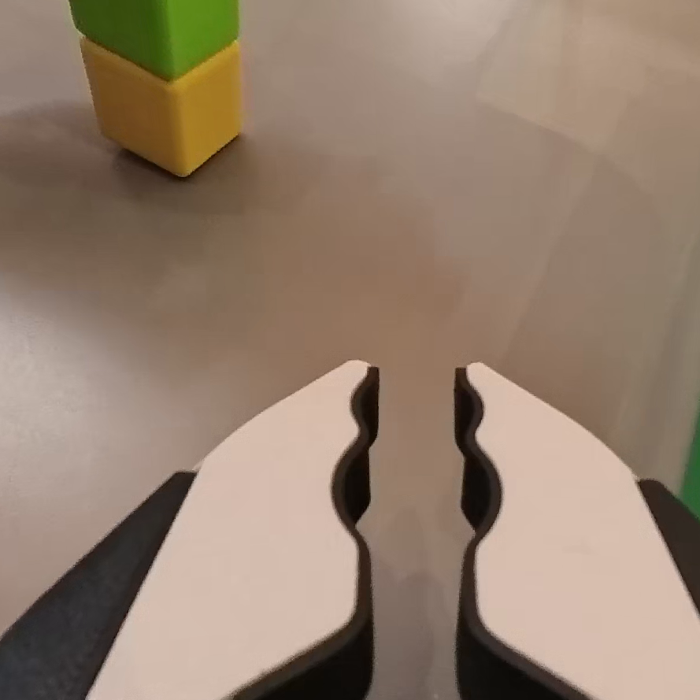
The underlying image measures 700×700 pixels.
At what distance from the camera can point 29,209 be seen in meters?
0.263

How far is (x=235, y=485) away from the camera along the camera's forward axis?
94 mm

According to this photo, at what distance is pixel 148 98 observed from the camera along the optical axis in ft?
0.816

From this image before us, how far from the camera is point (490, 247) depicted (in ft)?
0.840

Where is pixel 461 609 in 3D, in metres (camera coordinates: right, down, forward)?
(0.014, 0.031, 0.072)

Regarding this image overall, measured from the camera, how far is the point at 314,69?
1.070ft

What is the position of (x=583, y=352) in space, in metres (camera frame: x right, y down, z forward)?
(0.087, 0.001, 0.224)

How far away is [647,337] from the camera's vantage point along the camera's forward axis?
0.229m

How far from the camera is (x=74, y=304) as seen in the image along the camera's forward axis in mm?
236

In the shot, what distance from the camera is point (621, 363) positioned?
22.2 centimetres

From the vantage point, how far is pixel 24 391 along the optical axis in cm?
21.4
